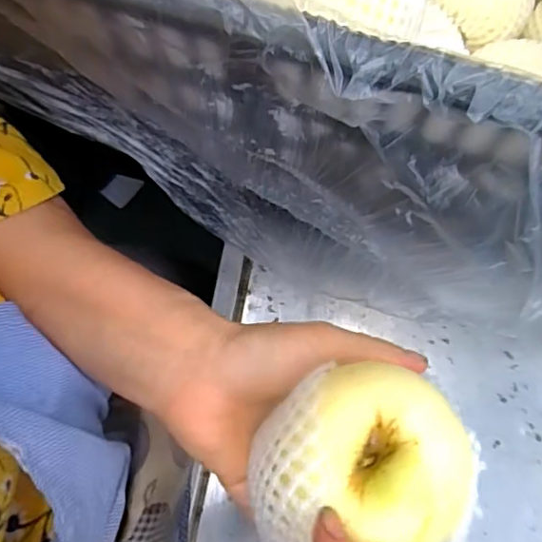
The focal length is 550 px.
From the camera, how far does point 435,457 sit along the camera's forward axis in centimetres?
22.1

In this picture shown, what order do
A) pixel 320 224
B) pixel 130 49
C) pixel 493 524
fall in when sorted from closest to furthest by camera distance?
pixel 130 49
pixel 320 224
pixel 493 524

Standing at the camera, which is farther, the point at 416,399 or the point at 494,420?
the point at 494,420

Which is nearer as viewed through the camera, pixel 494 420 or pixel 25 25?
pixel 25 25

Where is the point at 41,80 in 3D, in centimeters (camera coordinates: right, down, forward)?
(-12.4, -10.4, 30.7)

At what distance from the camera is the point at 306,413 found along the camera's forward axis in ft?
0.773

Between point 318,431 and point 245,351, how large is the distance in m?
0.054

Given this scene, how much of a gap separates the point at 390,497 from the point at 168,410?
106 millimetres

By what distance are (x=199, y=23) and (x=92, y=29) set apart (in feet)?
0.276

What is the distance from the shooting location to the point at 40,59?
0.975ft

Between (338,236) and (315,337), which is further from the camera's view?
(338,236)

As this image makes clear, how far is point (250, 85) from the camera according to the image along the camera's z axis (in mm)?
243

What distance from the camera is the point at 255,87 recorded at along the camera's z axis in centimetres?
24.3

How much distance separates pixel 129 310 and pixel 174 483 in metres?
0.158

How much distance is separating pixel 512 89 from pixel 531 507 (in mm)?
362

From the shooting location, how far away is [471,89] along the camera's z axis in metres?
0.199

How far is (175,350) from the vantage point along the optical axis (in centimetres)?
26.6

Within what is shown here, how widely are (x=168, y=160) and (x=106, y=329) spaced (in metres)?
0.123

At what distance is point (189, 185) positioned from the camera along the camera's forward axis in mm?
355

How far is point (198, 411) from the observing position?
262 mm

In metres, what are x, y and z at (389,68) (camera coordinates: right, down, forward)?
(0.045, -0.077, 0.201)

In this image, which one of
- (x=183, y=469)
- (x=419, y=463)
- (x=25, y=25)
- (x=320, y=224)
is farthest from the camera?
(x=183, y=469)

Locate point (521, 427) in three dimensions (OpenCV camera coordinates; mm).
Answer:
(204, 127, 438)
